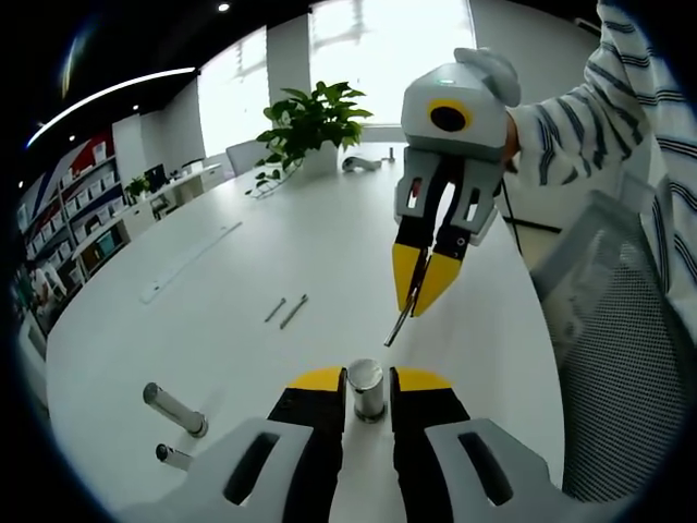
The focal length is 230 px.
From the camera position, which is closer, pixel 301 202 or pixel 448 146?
pixel 448 146

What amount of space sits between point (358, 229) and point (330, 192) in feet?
0.838

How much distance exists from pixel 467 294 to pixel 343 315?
145 mm

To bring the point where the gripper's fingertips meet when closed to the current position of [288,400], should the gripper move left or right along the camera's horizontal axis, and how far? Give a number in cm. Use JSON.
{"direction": "left", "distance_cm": 3.2}

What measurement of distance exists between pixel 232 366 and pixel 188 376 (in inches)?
2.29

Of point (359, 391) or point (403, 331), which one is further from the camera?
point (403, 331)

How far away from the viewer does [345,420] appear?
0.486ft

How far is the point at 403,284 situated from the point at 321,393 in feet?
0.321

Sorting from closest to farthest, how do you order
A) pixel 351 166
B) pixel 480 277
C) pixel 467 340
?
pixel 467 340 < pixel 480 277 < pixel 351 166

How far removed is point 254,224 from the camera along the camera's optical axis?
0.460 metres

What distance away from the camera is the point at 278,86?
6.610 feet

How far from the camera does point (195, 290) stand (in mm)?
286

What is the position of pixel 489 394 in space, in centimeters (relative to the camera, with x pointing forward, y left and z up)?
(15.0, -10.5, -10.7)

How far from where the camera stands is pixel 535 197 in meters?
1.820

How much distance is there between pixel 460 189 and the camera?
6.18 inches

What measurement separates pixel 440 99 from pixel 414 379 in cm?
15.4

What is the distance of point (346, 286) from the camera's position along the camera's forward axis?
279 millimetres

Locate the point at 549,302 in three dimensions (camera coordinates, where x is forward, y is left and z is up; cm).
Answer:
(24.1, -25.6, -4.9)

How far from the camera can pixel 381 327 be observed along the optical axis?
0.223 m

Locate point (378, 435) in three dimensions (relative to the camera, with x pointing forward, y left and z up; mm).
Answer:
(137, -11, -124)

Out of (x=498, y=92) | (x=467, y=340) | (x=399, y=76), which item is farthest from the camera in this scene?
(x=399, y=76)

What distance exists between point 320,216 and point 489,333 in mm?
377

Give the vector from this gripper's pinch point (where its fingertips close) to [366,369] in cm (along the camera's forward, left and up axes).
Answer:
(0.7, 0.2, 0.0)

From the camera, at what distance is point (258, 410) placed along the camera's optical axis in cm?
15.2

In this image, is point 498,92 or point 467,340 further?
point 467,340

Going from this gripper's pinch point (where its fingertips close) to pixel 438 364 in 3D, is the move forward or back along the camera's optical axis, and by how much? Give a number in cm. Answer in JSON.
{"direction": "forward", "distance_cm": 6.7}

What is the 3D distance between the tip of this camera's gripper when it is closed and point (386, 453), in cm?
7.6
